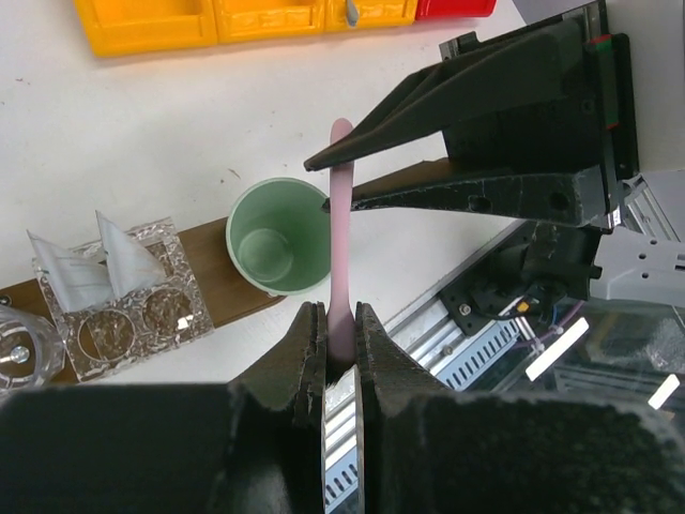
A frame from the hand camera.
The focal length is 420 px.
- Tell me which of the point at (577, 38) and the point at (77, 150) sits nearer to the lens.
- The point at (577, 38) is closest.
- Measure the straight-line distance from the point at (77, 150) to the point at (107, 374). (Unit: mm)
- ~236 millimeters
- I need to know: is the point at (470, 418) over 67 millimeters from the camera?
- no
